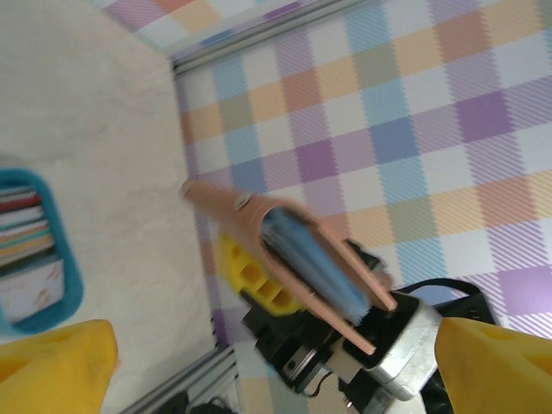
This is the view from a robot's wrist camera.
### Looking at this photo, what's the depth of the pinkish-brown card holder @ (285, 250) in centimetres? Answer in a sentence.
The pinkish-brown card holder @ (285, 250) sits about 11.5cm away.

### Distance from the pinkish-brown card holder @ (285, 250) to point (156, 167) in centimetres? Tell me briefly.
64.5cm

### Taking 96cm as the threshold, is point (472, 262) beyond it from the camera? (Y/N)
N

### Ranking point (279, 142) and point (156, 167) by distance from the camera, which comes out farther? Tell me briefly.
Probably point (279, 142).

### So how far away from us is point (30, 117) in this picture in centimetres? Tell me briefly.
Approximately 46.2cm.

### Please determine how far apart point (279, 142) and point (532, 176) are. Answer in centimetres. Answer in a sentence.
It's about 52.7cm.

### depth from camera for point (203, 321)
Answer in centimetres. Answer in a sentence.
It's about 74.8cm away.

